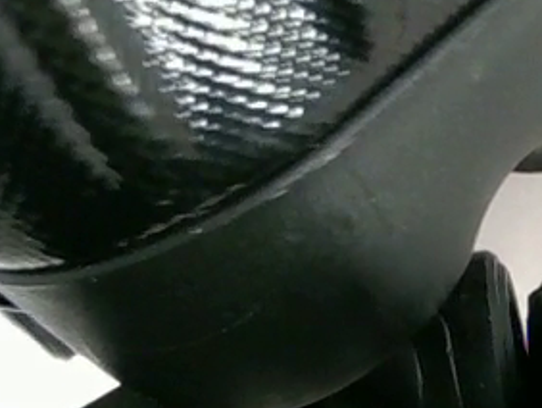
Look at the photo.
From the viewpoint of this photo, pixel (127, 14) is 68 mm away.
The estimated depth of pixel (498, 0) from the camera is 84 mm.
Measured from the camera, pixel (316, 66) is 76 mm away.
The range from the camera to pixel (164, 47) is 70 mm.
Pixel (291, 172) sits 77 mm from the camera.
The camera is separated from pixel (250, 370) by 85 mm.
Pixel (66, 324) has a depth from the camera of 86 mm.
